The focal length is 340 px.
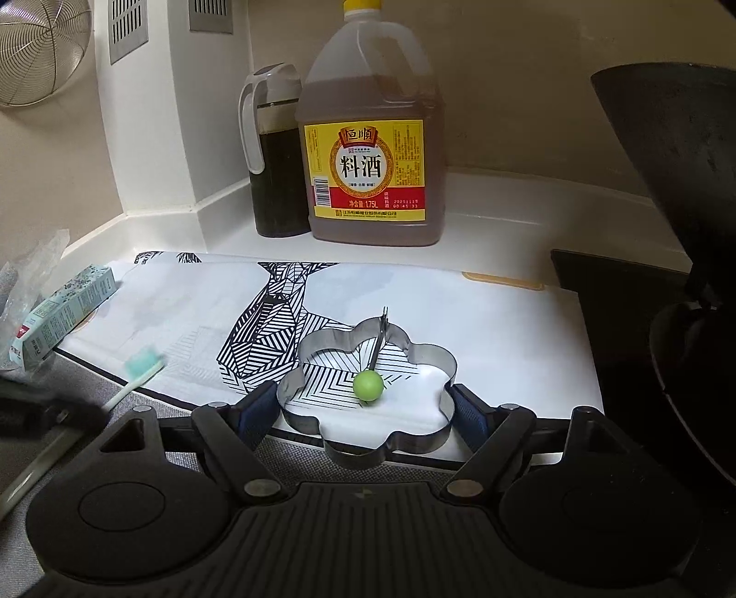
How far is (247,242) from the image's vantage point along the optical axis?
1.269ft

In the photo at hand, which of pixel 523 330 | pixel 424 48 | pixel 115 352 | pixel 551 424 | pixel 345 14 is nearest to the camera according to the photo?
pixel 551 424

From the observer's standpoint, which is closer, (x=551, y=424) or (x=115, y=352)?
(x=551, y=424)

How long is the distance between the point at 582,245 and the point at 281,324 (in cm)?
32.0

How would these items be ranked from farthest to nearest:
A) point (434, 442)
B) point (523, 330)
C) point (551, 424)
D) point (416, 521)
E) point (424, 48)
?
point (424, 48) → point (523, 330) → point (434, 442) → point (551, 424) → point (416, 521)

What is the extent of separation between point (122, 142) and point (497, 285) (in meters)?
0.447

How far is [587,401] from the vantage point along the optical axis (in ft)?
0.458

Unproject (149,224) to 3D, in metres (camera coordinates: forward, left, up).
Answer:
(0.364, 0.273, 0.104)

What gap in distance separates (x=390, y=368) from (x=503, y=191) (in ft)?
1.006

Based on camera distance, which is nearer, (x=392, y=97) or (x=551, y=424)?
(x=551, y=424)

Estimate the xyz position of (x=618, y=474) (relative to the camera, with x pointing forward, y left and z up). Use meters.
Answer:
(0.050, -0.052, -0.035)

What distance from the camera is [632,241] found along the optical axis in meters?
0.323

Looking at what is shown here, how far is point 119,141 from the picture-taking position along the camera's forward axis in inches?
12.37

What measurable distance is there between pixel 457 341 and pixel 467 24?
355mm

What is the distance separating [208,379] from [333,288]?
10.5 cm

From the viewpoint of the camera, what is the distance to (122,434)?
0.069m

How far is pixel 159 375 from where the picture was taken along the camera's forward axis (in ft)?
0.625

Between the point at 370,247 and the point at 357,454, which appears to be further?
the point at 370,247

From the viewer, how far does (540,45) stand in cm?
26.7

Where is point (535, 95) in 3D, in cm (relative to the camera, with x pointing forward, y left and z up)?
(30.5, -19.4, 24.2)

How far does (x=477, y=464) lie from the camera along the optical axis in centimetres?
6.6

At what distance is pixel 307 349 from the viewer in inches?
6.69

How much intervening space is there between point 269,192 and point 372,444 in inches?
12.21
